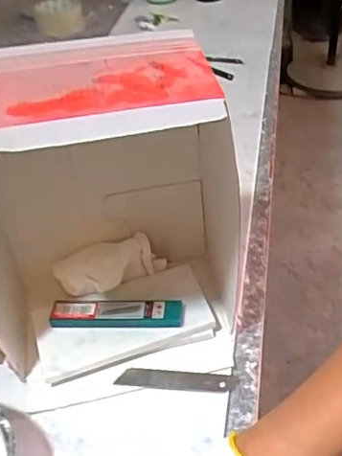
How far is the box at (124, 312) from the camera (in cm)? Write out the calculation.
Edges: (50, 314), (184, 314)
True size ≈ 11.8 cm
Size in the image = 184 - 50 = 134 px
Focal length ≈ 560 px
Distance from the camera = focal length · true size / size in the image = 560 · 11.8 / 134 = 49.3 cm
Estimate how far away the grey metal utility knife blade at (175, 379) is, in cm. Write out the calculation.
Edges: (119, 376), (235, 385)
True size ≈ 10.0 cm
Size in the image = √((235 - 119)² + (385 - 376)²) = 116 px
Distance from the camera = focal length · true size / size in the image = 560 · 10.0 / 116 = 48.3 cm
